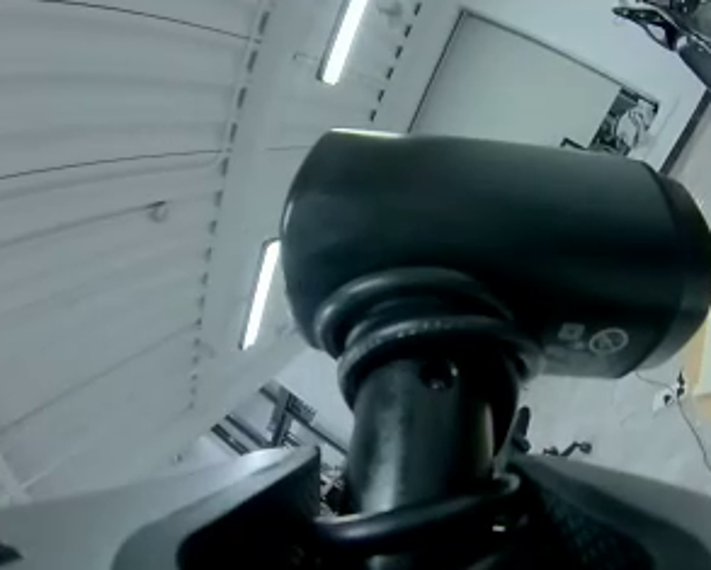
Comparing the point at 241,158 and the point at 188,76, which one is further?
the point at 241,158

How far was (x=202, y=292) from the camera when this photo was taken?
292.5cm

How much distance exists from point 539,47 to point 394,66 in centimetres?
153.2

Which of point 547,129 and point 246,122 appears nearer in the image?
point 246,122

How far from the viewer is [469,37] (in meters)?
3.284

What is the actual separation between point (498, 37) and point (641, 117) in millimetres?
1664

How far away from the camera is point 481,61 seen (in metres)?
3.310

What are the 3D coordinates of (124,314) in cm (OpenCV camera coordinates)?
(-153.2, 19.4, 231.1)

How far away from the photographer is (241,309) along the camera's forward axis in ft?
11.418

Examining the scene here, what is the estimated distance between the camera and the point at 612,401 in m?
1.735

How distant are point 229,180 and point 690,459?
2.944 meters

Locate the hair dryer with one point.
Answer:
[496, 255]

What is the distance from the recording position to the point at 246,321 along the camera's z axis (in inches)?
122.81

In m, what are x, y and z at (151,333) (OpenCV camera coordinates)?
(-1.512, 0.356, 2.619)

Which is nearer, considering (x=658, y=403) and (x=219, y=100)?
(x=658, y=403)

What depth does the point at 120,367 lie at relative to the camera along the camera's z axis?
247.4 centimetres

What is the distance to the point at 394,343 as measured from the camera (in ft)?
0.309

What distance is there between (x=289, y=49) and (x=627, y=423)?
2.818m
